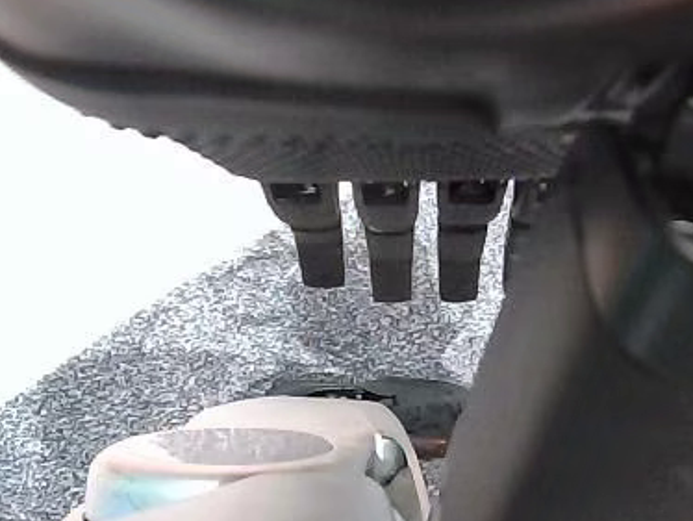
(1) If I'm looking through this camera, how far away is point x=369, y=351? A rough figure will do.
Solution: The distance between the lens and point x=369, y=351 is 47 cm.
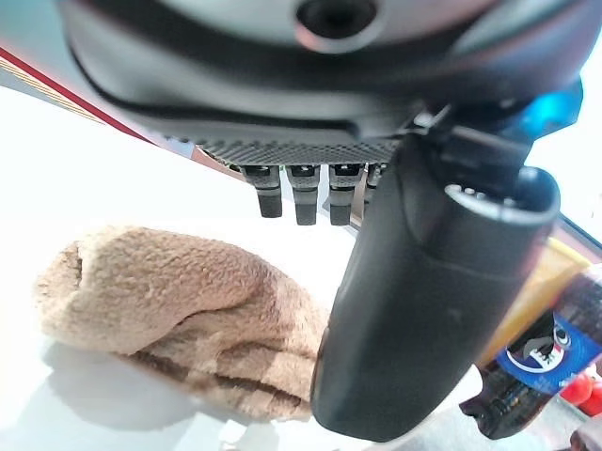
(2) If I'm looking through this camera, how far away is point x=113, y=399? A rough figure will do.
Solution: The distance between the lens and point x=113, y=399 is 11 cm.
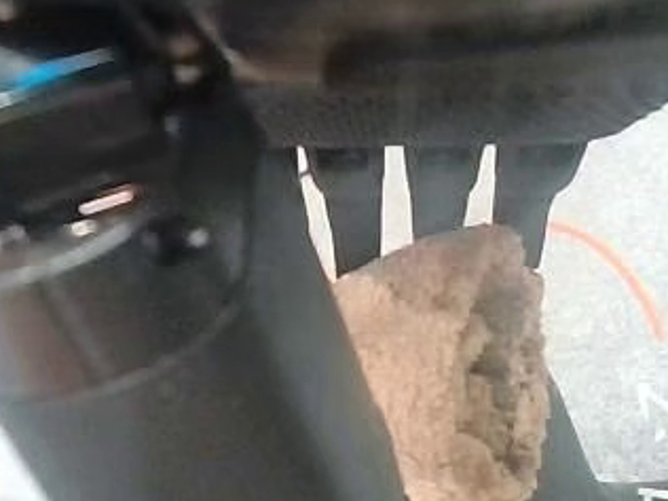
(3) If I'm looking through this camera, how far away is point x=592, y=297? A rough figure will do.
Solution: The distance between the lens and point x=592, y=297 is 19 cm.
